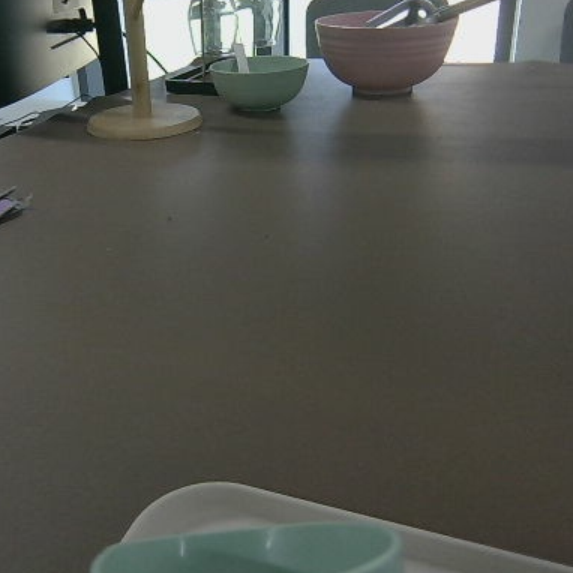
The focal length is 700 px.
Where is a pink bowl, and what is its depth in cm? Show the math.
Pixel: (380, 62)
Edge pixels: (322, 48), (443, 60)
Span in the image = √((443 - 322)² + (60 - 48)²) = 122 px
Actual span ≈ 16.2 cm
Distance = focal length · actual span / span in the image = 700 · 16.2 / 122 = 93.0 cm
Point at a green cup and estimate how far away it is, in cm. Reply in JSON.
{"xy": [290, 569], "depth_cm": 21.0}
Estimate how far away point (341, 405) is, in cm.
35.0
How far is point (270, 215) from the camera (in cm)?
59.2
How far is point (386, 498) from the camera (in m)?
0.292
